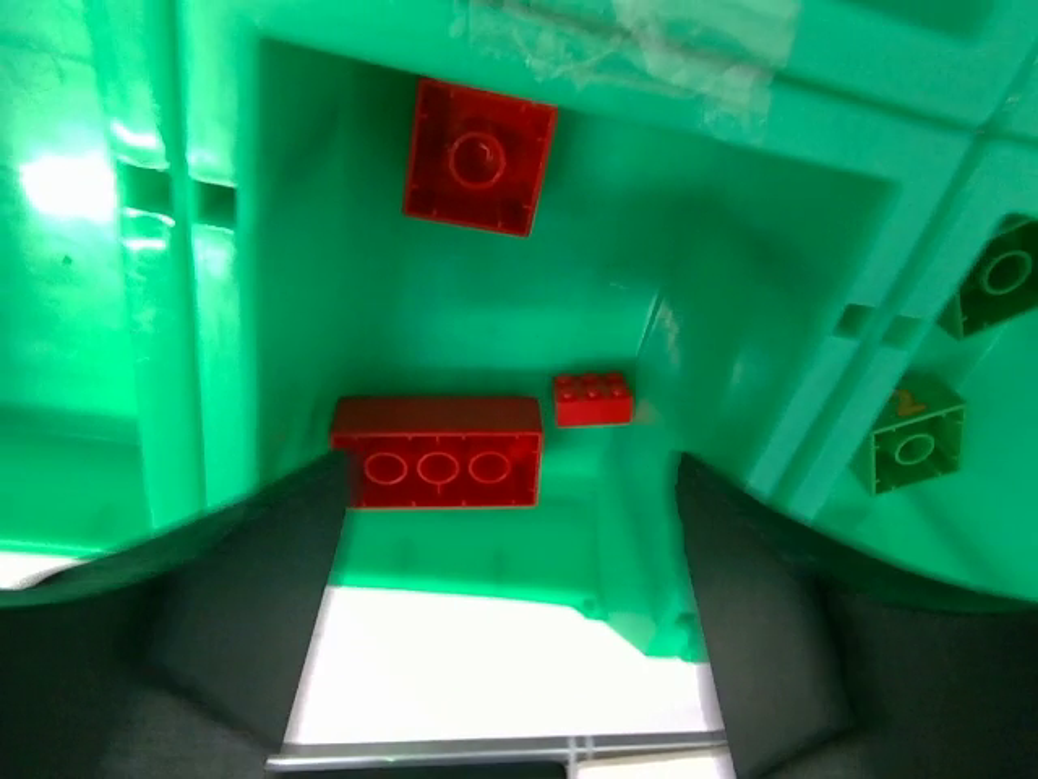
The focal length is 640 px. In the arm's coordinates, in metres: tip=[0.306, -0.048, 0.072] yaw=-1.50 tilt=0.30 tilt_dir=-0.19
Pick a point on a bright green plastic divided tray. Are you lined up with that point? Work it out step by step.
Bright green plastic divided tray: at (218, 271)
Where the gripper would land: (501, 339)
Gap right in the image ≈ -0.046 m
Gap up in the image ≈ 0.057 m
Image right, in the arm's axes = (cos(yaw), sin(yaw)) = (cos(-1.50), sin(-1.50)) = (0.071, -0.997)
Image up, in the arm's axes = (-sin(yaw), cos(yaw)) = (0.997, 0.071)
Move = gap right * image right + gap up * image up = -0.046 * (0.071, -0.997) + 0.057 * (0.997, 0.071) = (0.054, 0.050) m
New position = tip + move = (0.306, -0.048) + (0.054, 0.050) = (0.360, 0.002) m
Distance to move = sqrt(0.054^2 + 0.050^2) = 0.074 m
Lined up (within 0.02 m)? 0.074 >= 0.02, so no
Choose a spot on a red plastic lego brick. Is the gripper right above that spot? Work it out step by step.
Red plastic lego brick: at (480, 145)
Where the gripper would land: (501, 339)
Gap right in the image ≈ -0.004 m
Gap up in the image ≈ 0.063 m
Image right, in the arm's axes = (cos(yaw), sin(yaw)) = (cos(-1.50), sin(-1.50)) = (0.071, -0.997)
Image up, in the arm's axes = (-sin(yaw), cos(yaw)) = (0.997, 0.071)
Move = gap right * image right + gap up * image up = -0.004 * (0.071, -0.997) + 0.063 * (0.997, 0.071) = (0.063, 0.008) m
New position = tip + move = (0.306, -0.048) + (0.063, 0.008) = (0.369, -0.040) m
Distance to move = sqrt(0.063^2 + 0.008^2) = 0.064 m
Lined up (within 0.02 m)? 0.064 >= 0.02, so no
